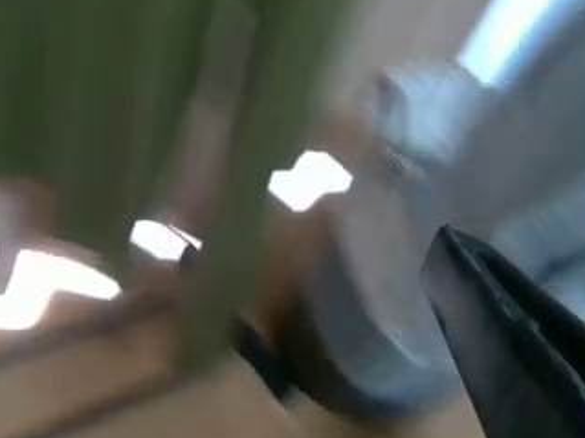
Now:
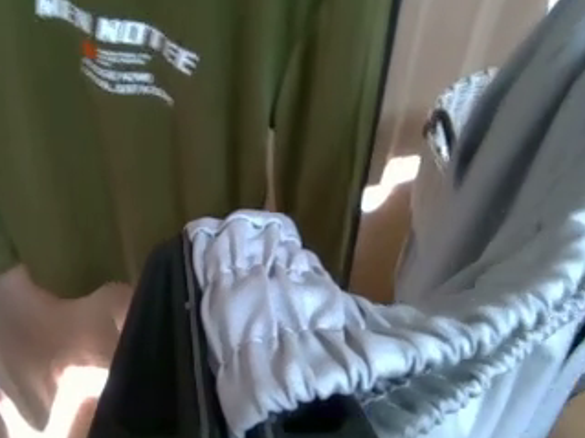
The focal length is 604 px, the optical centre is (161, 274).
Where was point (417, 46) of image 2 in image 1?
[365, 37]
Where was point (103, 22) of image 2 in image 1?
out of view
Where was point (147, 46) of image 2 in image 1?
out of view
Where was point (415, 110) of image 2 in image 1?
[349, 105]
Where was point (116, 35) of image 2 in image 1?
out of view
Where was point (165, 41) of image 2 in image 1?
out of view
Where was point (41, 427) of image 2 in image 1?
out of view
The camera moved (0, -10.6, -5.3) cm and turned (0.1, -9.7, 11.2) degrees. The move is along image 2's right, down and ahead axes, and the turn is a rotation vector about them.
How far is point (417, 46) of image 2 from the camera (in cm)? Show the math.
In image 1: (365, 37)
Lens distortion: small
Corrected for the turn = (365, 37) rotated by (-0.1, 9.7, -11.2) degrees = (431, -26)
Parallax in y = -26 - 46 = -72 px
Pixels from centre = -26 - 274 = -300 px
Depth = (focal length · move down - pixels from centre · move ahead) / parallax = (604 · (-10.6) - (-300) · (-5.3)) / (-72) = (-6402.4 - 1590) / (-72) = -7992.4 / (-72) = 111.0 cm
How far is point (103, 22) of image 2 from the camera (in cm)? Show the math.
In image 1: out of view, so can't triangulate
Depth ≈ 46.6 cm
